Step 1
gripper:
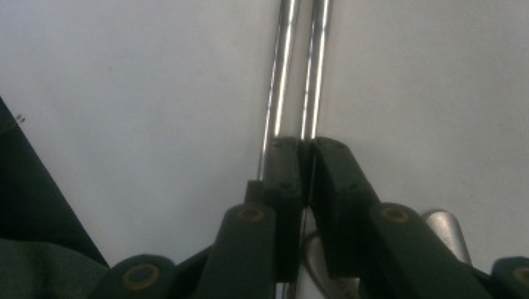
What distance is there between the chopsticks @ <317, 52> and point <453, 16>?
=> Around 4.6 centimeters
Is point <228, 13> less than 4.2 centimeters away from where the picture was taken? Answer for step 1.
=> No
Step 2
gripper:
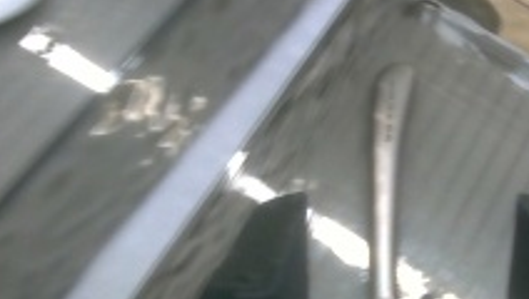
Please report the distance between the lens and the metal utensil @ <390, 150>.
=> Around 22.8 centimeters
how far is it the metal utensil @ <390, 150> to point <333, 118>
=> Around 2.9 centimeters
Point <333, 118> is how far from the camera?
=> Around 23.6 centimeters
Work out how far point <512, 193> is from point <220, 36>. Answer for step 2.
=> Around 13.8 centimeters
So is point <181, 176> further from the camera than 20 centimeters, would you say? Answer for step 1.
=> No
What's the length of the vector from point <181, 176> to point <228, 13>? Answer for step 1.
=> Around 5.7 centimeters
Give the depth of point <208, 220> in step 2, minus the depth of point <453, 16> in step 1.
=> 5.9 centimeters
